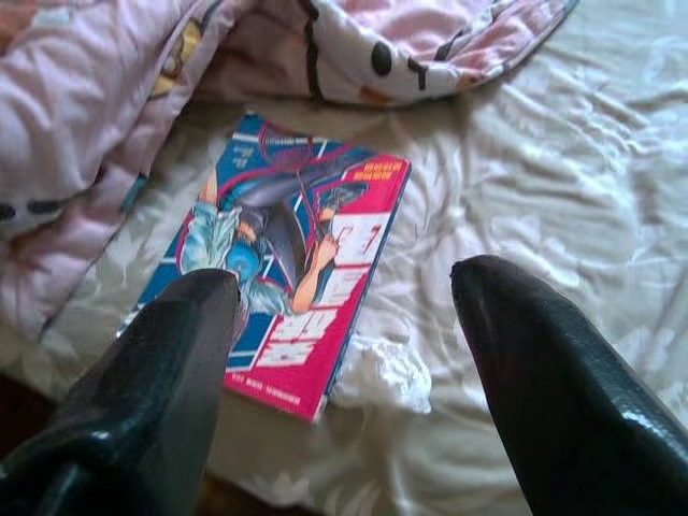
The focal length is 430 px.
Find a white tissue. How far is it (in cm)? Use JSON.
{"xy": [385, 373], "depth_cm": 29.0}
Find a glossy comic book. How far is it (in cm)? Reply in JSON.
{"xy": [292, 214], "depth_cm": 33.9}
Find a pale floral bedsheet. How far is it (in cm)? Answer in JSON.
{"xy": [550, 169], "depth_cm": 36.3}
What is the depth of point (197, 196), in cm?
35.2
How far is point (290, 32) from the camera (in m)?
0.35
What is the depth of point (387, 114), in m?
0.39
